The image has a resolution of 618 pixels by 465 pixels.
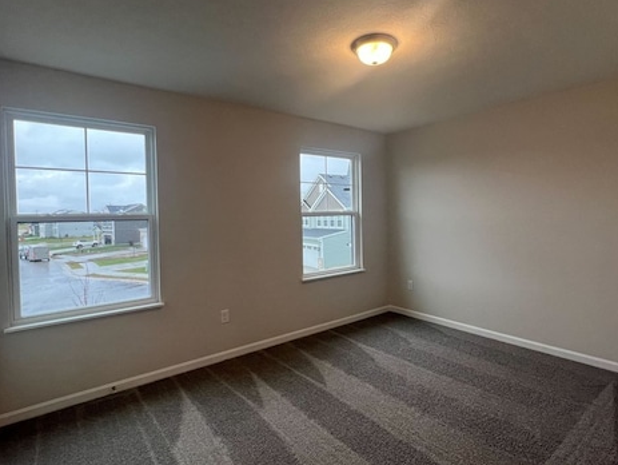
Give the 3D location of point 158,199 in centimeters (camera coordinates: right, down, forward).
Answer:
(-121, -27, 299)

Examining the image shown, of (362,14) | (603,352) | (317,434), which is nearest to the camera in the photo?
(362,14)

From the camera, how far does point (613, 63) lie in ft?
7.91

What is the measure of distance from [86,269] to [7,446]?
112 centimetres

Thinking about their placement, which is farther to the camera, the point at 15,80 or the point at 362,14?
the point at 15,80

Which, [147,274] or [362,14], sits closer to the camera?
[362,14]

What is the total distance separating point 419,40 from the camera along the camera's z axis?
2.11 meters

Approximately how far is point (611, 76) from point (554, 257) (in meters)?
1.53

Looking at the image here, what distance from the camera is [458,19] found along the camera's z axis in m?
1.87

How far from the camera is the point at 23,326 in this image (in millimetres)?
2519

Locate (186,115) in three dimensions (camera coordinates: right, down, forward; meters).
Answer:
(-1.03, -0.99, 3.09)

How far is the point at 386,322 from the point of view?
4248 millimetres

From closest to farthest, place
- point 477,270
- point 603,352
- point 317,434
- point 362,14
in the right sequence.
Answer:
point 362,14, point 317,434, point 603,352, point 477,270

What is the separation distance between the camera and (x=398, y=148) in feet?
14.7

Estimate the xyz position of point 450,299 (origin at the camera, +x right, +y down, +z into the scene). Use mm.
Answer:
(1600, 751, 4015)

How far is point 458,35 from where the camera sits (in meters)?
2.04

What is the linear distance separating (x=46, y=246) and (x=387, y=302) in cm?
364

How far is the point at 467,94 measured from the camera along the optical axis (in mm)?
3088

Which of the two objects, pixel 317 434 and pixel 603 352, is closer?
pixel 317 434

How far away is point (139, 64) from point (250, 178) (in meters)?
1.31

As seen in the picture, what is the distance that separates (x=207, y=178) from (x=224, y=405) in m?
1.82

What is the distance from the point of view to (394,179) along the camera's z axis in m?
4.55

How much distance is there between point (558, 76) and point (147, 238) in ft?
11.5
